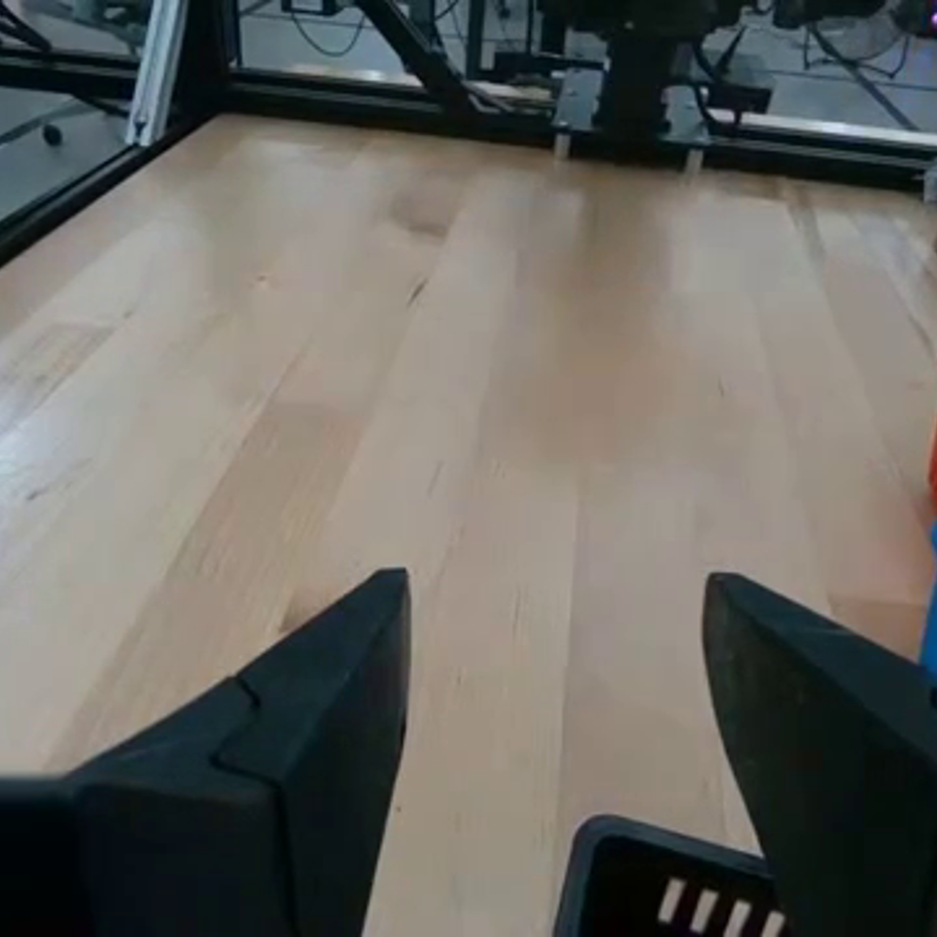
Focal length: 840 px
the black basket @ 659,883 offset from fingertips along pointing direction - 34 mm
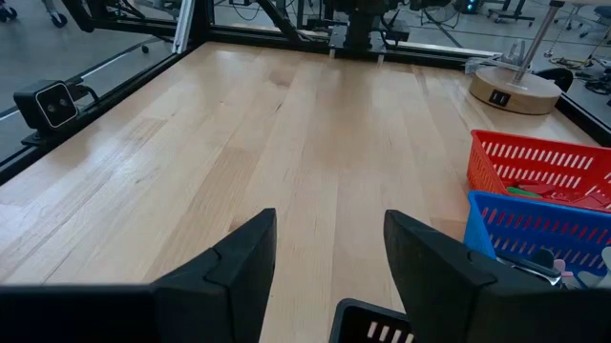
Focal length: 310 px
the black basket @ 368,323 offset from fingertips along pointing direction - 34 mm
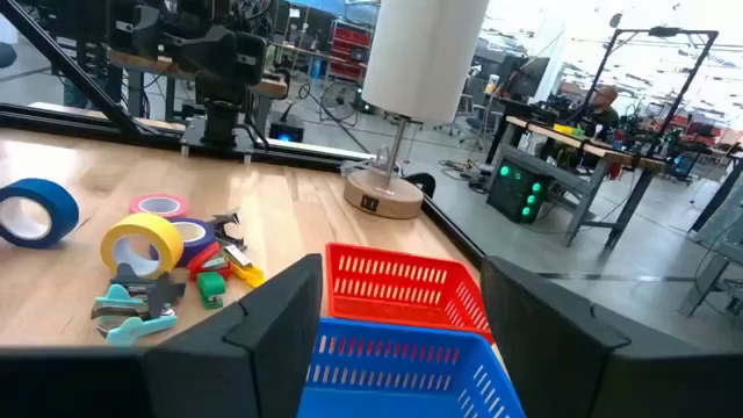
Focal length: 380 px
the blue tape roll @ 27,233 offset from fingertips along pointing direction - 215 mm
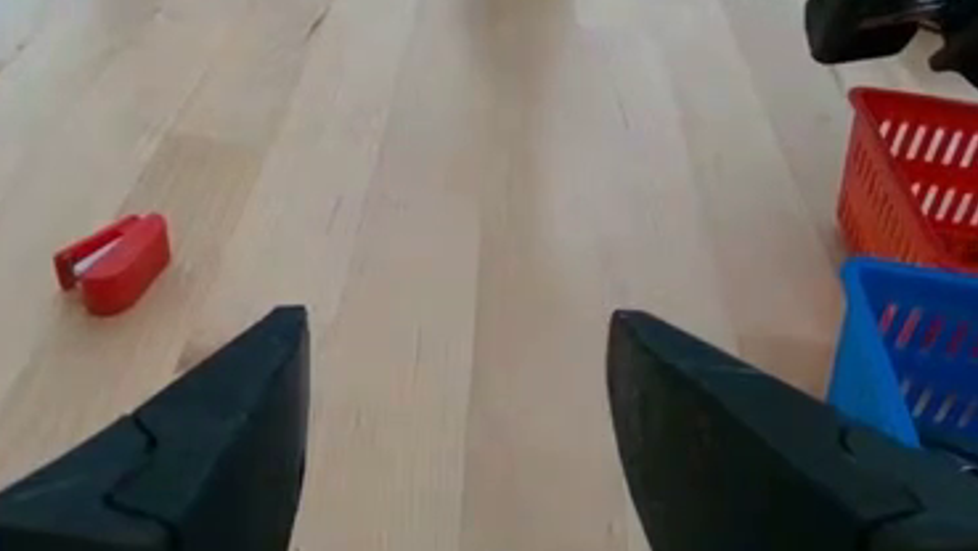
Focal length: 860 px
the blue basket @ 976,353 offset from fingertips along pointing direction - 129 mm
